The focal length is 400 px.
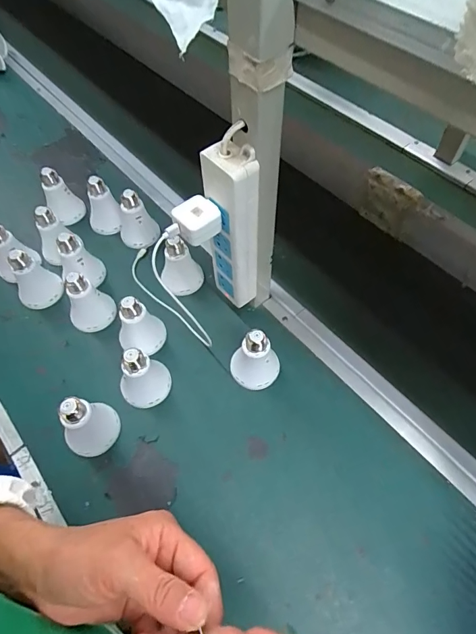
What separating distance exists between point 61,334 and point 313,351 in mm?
368

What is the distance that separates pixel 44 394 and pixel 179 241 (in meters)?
0.274

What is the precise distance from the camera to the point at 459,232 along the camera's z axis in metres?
0.583

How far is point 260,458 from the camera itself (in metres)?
0.491

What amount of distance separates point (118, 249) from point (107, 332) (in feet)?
0.543

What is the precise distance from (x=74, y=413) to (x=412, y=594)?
0.402 metres

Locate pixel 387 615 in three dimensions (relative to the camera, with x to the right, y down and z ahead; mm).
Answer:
(151, 301, 405)

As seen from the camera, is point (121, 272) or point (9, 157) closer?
point (121, 272)

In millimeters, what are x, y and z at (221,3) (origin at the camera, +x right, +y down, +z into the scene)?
(-13, -242, 309)

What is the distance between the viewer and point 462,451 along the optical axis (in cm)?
49.0

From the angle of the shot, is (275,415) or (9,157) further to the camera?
(9,157)

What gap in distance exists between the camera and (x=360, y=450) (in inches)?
19.10

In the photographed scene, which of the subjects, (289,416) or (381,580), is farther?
(289,416)

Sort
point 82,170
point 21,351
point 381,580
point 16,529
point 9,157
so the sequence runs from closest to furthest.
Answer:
1. point 16,529
2. point 381,580
3. point 21,351
4. point 82,170
5. point 9,157

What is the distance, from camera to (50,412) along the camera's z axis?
1.728ft

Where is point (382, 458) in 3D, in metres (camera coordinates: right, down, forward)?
(0.172, 0.170, 0.479)

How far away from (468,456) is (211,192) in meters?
0.434

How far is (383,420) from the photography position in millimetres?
502

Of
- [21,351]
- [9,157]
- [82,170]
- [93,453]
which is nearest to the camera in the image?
[93,453]

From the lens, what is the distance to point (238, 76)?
0.335 m

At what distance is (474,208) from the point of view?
780mm

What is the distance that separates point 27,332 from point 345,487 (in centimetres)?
49.6

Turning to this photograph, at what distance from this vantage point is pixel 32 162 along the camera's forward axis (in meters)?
0.845
